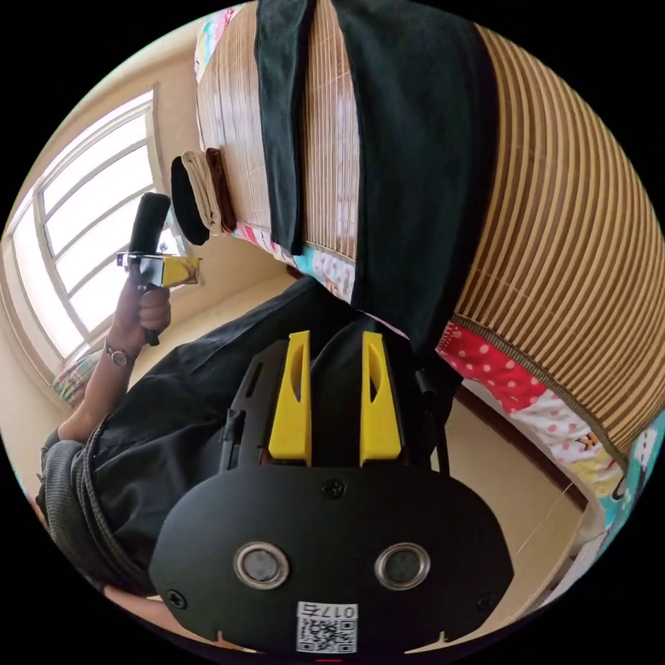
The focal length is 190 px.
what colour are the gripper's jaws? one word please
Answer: yellow
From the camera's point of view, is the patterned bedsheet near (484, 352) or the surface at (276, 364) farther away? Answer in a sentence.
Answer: The patterned bedsheet near (484, 352) is the more distant one.
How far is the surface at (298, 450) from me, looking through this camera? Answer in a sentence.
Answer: It's about 2.4 inches away.
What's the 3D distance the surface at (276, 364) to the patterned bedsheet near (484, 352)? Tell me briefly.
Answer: About 5.7 inches apart.
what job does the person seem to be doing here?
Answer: they seem to be folding clothes on a bed with hand-held grippers.
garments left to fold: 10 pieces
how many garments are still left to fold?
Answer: there are 10 pieces left to fold.
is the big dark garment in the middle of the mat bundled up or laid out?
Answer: it's laid out across the mat.
